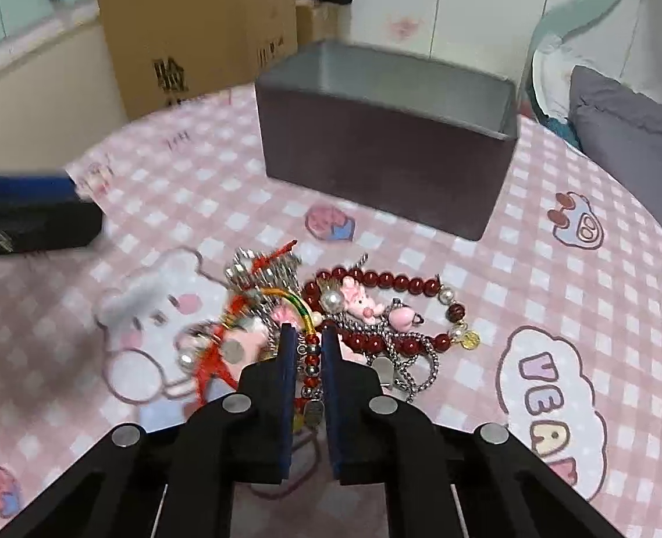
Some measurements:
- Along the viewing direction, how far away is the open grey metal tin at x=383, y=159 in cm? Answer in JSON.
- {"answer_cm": 17.8}
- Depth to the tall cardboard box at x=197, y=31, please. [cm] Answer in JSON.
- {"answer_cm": 63.3}
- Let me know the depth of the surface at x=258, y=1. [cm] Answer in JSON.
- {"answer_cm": 63.8}
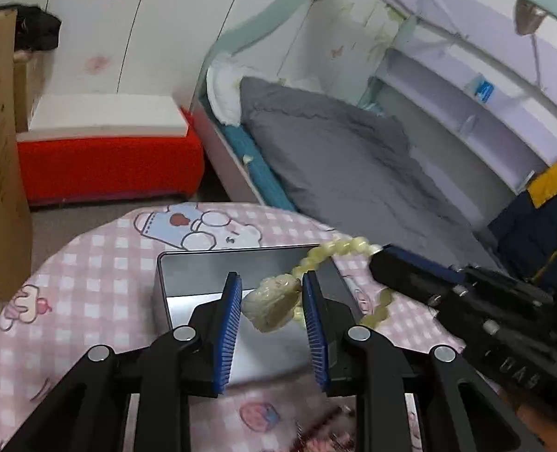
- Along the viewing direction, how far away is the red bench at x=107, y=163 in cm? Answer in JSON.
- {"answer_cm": 89.1}
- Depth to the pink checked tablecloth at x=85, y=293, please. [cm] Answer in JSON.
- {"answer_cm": 19.0}
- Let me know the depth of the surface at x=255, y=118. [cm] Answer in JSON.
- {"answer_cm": 104.0}
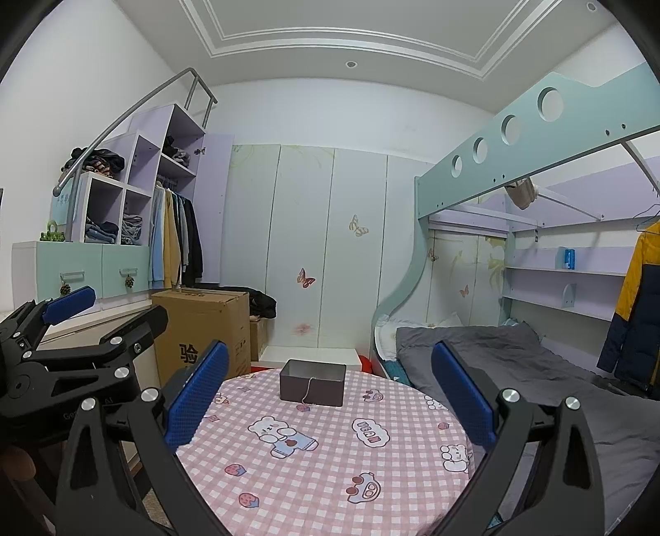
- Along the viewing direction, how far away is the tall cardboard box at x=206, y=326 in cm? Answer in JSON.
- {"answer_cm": 102.3}
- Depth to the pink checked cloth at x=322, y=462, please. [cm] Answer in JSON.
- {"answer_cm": 32.2}
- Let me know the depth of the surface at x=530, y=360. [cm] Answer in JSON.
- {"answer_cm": 101.0}
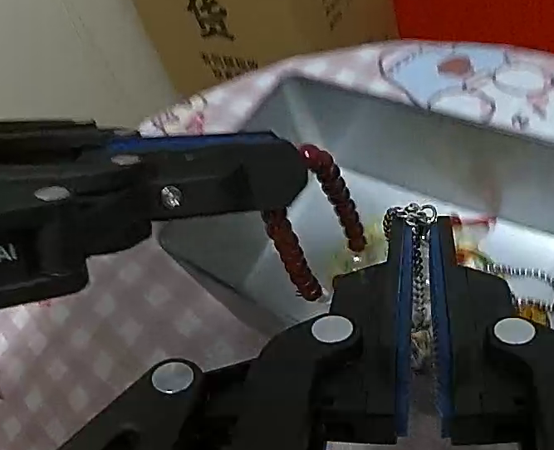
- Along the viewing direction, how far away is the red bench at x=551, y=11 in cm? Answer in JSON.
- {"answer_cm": 87.7}
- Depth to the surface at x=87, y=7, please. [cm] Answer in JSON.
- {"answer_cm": 92.6}
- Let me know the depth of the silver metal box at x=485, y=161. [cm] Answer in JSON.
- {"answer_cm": 18.5}
